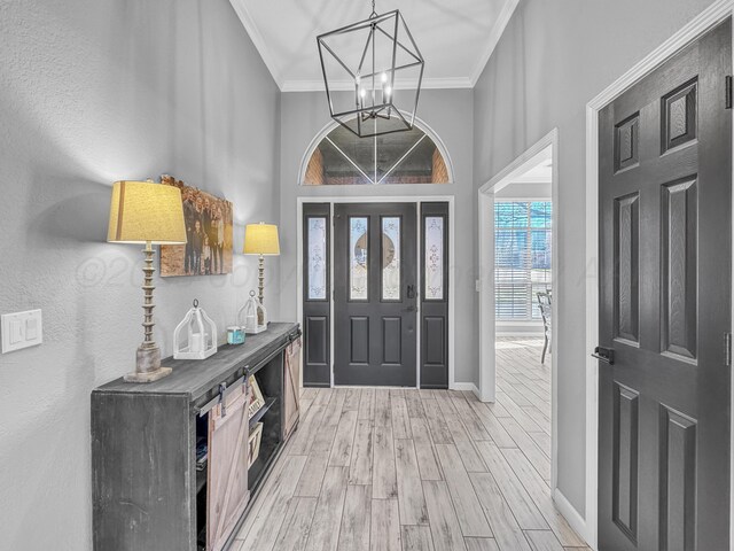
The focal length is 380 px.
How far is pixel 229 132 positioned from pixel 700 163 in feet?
9.33

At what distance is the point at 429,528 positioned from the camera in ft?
6.75

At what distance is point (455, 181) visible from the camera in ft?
14.1

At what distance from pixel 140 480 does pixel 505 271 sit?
23.4ft

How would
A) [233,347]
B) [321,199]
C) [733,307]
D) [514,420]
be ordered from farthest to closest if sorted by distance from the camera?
1. [321,199]
2. [514,420]
3. [233,347]
4. [733,307]

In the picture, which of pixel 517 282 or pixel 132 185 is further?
pixel 517 282

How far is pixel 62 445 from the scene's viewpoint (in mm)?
1376

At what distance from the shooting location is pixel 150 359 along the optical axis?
1655 mm

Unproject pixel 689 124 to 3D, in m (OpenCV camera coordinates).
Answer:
(1.13, -0.53, 1.33)

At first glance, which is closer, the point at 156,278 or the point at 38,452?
the point at 38,452

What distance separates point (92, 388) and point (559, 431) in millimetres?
2430

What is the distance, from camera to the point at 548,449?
117 inches

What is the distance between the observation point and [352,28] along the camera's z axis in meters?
1.89

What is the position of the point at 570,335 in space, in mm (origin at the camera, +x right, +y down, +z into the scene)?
(1160, 343, 2166)

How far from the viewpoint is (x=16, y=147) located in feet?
3.94

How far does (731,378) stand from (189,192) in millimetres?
2541

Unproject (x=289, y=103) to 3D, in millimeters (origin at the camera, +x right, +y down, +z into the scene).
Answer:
(-888, -1967, 4359)

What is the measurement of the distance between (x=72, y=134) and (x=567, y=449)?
9.30 feet

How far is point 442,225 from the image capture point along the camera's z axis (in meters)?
4.35

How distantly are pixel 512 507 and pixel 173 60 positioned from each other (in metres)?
3.23

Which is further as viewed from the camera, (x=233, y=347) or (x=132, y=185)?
(x=233, y=347)

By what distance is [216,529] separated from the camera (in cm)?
174

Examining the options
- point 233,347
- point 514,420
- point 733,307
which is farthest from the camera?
point 514,420
